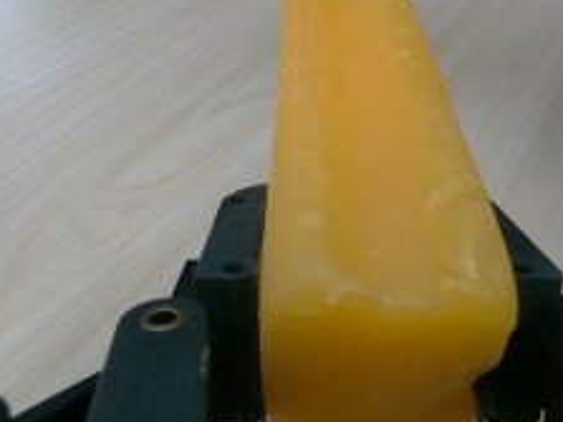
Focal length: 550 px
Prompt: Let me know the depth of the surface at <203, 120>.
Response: 289 millimeters.

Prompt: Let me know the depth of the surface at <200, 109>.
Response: 296 millimeters.

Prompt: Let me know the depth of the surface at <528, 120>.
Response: 293 millimeters.

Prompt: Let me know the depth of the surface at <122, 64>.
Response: 330 millimeters.

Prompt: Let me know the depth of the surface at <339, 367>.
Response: 69 millimeters.

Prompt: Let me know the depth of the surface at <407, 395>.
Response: 72 millimeters.

